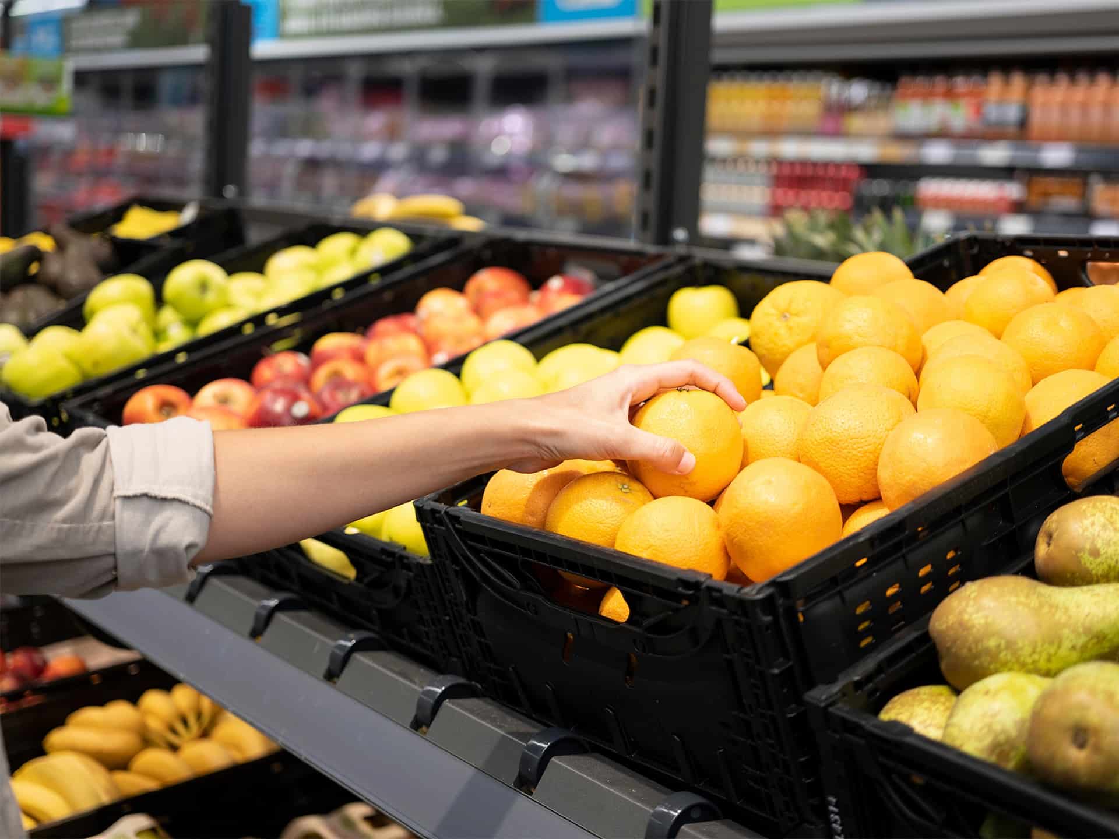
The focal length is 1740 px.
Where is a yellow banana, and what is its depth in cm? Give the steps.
Pixel: (95, 744)
Endpoints: (42, 739), (142, 747)
Apparent size = √((142 − 42)² + (747 − 739)²) = 100 px
True size ≈ 10.1 cm
Depth = focal length × true size ÷ apparent size = 1740 × 10.1 ÷ 100 = 175.7 cm
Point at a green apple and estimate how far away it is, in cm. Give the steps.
Pixel: (113, 345)
Endpoints: (78, 355), (151, 334)
Apparent size = √((151 − 78)² + (355 − 334)²) = 76 px
True size ≈ 8.3 cm
Depth = focal length × true size ÷ apparent size = 1740 × 8.3 ÷ 76 = 190.0 cm
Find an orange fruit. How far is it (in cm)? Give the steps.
Pixel: (777, 517)
Endpoints: (729, 554), (825, 480)
Apparent size = √((825 − 729)² + (554 − 480)²) = 121 px
True size ≈ 7.6 cm
Depth = focal length × true size ÷ apparent size = 1740 × 7.6 ÷ 121 = 109.3 cm
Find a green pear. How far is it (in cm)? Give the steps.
Pixel: (995, 718)
Endpoints: (966, 753), (1033, 674)
Apparent size = √((1033 − 966)² + (753 − 674)²) = 104 px
True size ≈ 5.7 cm
Depth = focal length × true size ÷ apparent size = 1740 × 5.7 ÷ 104 = 95.4 cm
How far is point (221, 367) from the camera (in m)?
1.765
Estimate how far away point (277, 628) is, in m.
1.377
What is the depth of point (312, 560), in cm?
140.0
